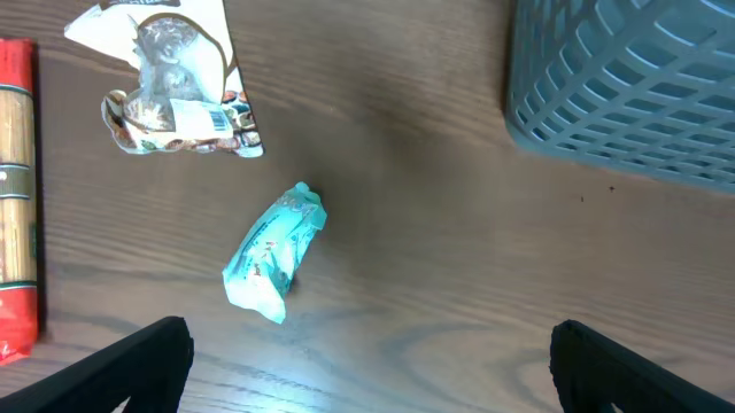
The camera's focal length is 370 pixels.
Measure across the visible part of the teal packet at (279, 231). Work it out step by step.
Physical span ≈ 12.5 cm
Endpoints: (248, 308), (300, 183)
Apparent span = √((300 - 248)² + (308 - 183)²) = 135 px
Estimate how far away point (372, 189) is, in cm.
37.4
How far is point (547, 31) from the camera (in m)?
0.291
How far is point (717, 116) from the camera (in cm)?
25.1
